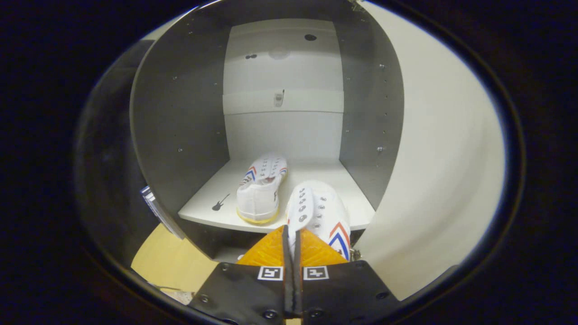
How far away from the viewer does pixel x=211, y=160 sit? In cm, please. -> ~32.8 centimetres.
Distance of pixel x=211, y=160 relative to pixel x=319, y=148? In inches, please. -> ~11.8 inches.
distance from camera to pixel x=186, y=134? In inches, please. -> ~8.9 inches.
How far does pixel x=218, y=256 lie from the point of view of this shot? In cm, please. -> ~28.1 centimetres.
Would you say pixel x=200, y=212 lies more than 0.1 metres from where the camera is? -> Yep.
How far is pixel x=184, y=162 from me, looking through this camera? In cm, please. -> ~22.4 centimetres.
